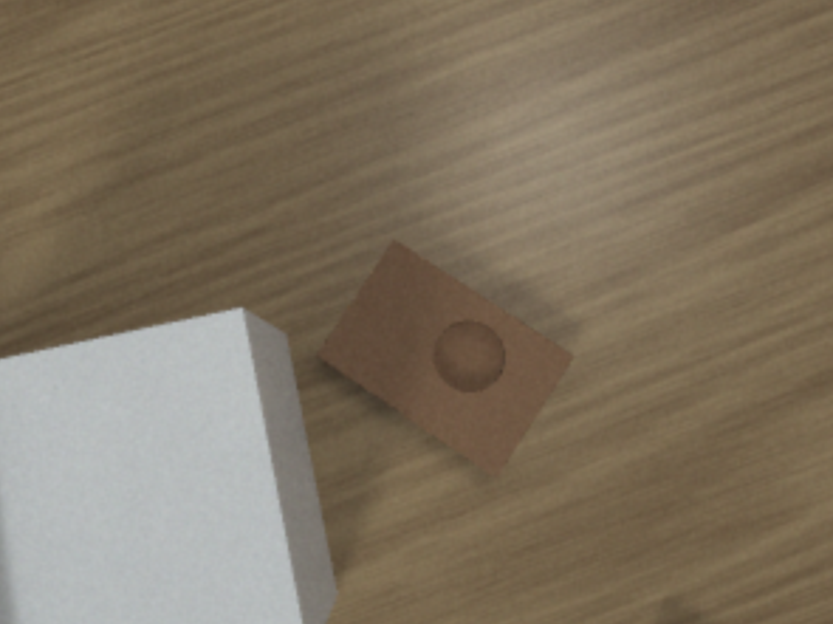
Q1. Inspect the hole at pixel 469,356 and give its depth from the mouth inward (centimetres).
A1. 0.6

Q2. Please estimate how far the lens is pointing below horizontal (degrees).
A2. 85

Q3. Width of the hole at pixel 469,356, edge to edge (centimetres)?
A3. 2.4

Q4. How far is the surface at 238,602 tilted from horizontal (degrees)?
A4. 0

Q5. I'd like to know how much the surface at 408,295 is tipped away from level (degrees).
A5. 0

